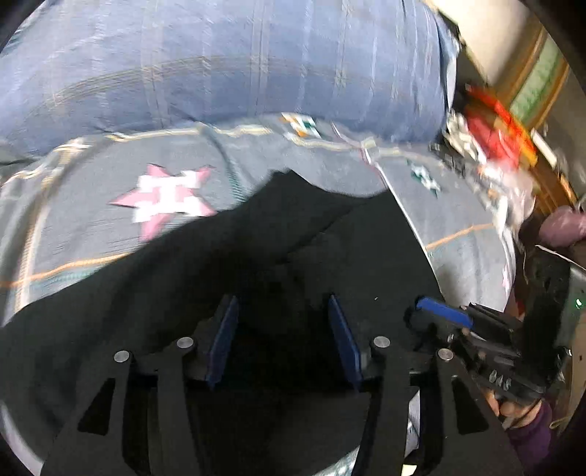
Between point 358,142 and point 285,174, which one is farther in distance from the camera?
point 358,142

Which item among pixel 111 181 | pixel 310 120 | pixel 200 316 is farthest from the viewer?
pixel 310 120

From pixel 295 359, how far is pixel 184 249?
9.7cm

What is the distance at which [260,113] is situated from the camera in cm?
32.6

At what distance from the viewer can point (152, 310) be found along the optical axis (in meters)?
0.111

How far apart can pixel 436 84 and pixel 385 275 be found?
24.88 inches

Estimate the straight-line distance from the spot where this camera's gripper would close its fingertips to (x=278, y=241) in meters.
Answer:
0.042

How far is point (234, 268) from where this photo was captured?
13.9cm

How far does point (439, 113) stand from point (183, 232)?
749 mm

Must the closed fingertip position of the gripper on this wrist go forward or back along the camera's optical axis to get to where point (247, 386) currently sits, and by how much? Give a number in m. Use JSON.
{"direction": "back", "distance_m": 0.026}

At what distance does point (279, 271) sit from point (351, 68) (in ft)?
1.305

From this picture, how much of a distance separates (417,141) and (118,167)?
704mm

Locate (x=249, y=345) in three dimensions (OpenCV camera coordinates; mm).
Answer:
(-18, 60, 117)

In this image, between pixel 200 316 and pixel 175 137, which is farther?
pixel 175 137

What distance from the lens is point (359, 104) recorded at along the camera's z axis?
14.74 inches

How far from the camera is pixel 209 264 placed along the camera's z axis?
136mm

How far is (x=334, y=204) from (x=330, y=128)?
9.93 inches

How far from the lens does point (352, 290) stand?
0.153 metres

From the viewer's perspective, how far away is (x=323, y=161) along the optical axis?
26.6 cm

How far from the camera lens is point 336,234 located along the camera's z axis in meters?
0.169

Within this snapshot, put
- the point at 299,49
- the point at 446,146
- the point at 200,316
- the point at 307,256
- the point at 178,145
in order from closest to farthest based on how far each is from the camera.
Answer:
the point at 200,316 < the point at 307,256 < the point at 178,145 < the point at 299,49 < the point at 446,146

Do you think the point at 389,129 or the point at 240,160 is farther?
the point at 389,129

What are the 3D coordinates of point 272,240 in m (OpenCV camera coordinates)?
(-0.007, 0.000, 0.155)

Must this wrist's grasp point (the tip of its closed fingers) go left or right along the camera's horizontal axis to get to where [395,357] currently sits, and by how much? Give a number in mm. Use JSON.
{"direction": "right", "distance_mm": 41}

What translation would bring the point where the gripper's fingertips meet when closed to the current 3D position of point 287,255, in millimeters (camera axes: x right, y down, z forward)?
(4, -24, 21)

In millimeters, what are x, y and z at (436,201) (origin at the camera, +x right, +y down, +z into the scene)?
(260, -65, 313)

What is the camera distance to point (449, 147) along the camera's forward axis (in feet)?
1.752
